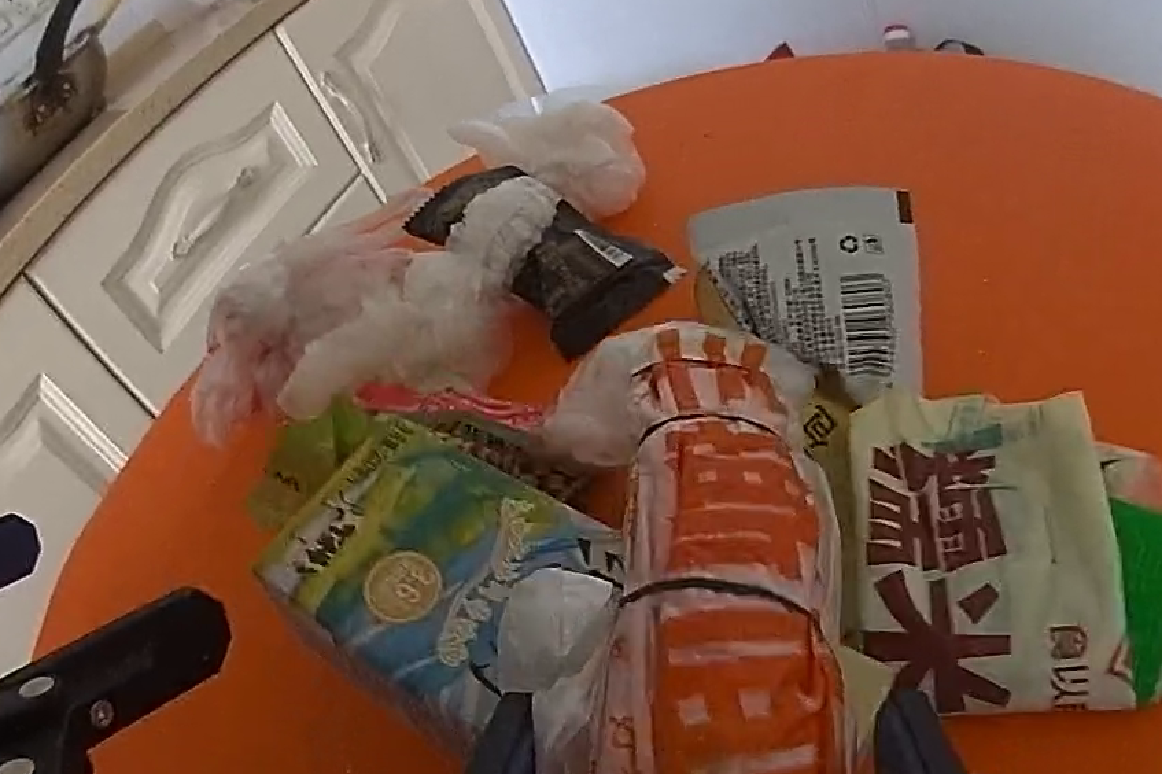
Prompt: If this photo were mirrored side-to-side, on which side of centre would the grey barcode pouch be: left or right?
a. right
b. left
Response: b.

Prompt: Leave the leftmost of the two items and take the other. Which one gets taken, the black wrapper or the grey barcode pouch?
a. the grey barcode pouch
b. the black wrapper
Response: a.

